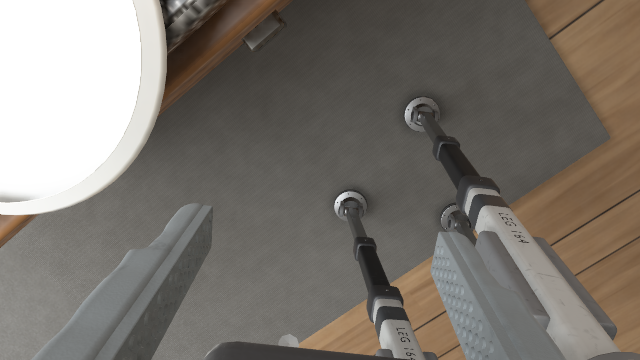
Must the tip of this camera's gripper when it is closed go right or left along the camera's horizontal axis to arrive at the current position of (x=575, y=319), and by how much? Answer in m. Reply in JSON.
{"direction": "right", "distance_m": 0.234}

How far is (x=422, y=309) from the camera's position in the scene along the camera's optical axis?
1455mm

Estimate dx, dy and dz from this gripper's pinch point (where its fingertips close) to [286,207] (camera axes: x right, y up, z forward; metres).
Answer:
(-0.100, -0.060, 1.189)

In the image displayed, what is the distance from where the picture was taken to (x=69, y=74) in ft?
1.100

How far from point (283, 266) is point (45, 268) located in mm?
752

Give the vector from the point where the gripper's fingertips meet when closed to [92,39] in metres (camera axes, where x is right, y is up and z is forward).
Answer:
(-0.164, 0.122, 0.160)

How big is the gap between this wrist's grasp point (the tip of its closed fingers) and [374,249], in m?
0.843

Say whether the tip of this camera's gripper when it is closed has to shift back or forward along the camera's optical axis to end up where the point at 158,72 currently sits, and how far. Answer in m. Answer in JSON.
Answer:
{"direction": "forward", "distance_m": 0.150}

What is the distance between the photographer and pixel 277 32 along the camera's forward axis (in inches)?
32.52

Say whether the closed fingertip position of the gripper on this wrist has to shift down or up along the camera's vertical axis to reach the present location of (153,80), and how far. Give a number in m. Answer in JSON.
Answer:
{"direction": "up", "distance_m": 0.090}

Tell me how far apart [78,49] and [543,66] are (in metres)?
1.185

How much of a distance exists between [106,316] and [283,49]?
118.8cm

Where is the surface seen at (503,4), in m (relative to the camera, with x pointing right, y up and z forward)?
(0.468, 0.448, 1.172)

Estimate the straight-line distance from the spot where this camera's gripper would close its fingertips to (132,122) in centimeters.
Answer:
21.6

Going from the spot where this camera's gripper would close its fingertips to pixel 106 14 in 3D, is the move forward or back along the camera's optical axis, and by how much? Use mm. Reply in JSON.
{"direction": "forward", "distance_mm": 155}

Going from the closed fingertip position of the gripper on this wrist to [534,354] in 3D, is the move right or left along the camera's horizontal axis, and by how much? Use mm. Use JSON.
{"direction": "right", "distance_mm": 46}

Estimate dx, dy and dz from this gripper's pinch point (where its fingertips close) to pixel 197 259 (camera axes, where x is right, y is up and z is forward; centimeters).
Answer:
(-4.0, -0.4, -2.1)

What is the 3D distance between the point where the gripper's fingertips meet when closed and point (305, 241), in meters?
1.231

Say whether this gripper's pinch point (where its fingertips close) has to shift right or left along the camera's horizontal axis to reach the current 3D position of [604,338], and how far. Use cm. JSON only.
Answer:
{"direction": "right", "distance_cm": 24.8}

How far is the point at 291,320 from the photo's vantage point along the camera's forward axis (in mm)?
1470
